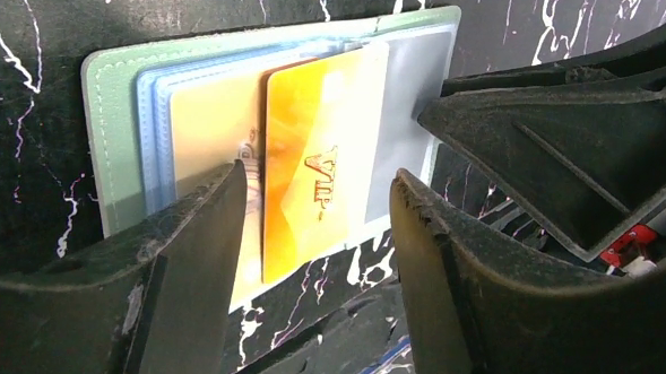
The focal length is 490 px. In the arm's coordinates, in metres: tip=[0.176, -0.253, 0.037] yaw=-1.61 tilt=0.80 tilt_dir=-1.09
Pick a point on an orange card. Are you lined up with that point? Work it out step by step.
Orange card: at (312, 168)
Where the gripper would land if lowered straight down: (281, 153)
Offset right in the picture ≈ 0.013 m
Offset up in the picture ≈ -0.011 m
Picture right, in the arm's axes = (cos(yaw), sin(yaw)) = (cos(-1.61), sin(-1.61)) = (-0.039, -0.999)
Picture up, in the arm's axes = (-sin(yaw), cos(yaw)) = (0.999, -0.039)
Move = offset right × picture right + offset up × picture up = 0.013 × (-0.039, -0.999) + (-0.011) × (0.999, -0.039) = (-0.011, -0.013) m
New position = tip + move = (0.176, -0.253) + (-0.011, -0.013) = (0.165, -0.266) m
Length of the move = √((-0.011)² + (-0.013)²) = 0.017 m
Lined up (within 0.02 m)? 0.017 < 0.02, so yes
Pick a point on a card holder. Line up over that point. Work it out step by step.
Card holder: at (112, 135)
Where the gripper would land if lowered straight down: (281, 153)
Offset right in the picture ≈ -0.047 m
Offset up in the picture ≈ 0.023 m
Picture right, in the arm's axes = (cos(yaw), sin(yaw)) = (cos(-1.61), sin(-1.61)) = (-0.039, -0.999)
Picture up, in the arm's axes = (-sin(yaw), cos(yaw)) = (0.999, -0.039)
Move = offset right × picture right + offset up × picture up = -0.047 × (-0.039, -0.999) + 0.023 × (0.999, -0.039) = (0.025, 0.046) m
New position = tip + move = (0.176, -0.253) + (0.025, 0.046) = (0.201, -0.207) m
Length of the move = √(0.025² + 0.046²) = 0.052 m
Already lined up (within 0.02 m)? 0.052 ≥ 0.02, so no
